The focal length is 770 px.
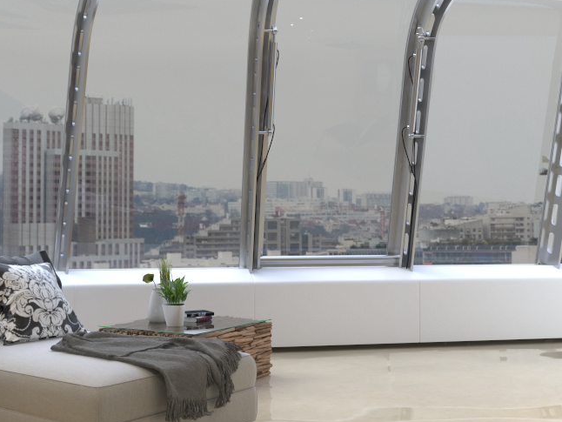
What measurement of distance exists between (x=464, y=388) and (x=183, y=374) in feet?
7.85

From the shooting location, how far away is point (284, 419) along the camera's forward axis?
4.53 metres

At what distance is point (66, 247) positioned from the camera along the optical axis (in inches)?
266

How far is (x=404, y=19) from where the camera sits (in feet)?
22.6

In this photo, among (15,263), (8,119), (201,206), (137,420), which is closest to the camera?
(137,420)

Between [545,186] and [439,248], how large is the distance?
1236 mm

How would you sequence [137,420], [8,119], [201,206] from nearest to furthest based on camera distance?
[137,420] < [8,119] < [201,206]

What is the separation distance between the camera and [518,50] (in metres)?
7.26

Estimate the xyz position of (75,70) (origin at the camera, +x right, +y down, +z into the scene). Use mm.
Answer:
(-1753, -1194, 6568)

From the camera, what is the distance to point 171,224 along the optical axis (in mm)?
7112

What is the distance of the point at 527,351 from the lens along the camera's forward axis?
22.7 ft

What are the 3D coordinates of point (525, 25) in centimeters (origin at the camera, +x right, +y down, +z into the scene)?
(226, -172, 712)

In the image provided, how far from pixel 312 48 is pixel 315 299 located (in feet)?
7.41

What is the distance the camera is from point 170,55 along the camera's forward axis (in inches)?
264

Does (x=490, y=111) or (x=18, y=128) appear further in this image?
(x=490, y=111)

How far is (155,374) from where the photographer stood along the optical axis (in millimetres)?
3774

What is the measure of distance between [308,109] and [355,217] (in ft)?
3.79

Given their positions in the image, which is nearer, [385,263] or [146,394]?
[146,394]

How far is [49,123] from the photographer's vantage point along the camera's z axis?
6.57 metres

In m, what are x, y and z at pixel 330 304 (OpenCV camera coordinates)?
(0.44, 0.84, 6.97)

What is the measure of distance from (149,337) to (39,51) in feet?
10.1

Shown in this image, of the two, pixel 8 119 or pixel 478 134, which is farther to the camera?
pixel 478 134

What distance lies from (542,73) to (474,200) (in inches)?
54.1
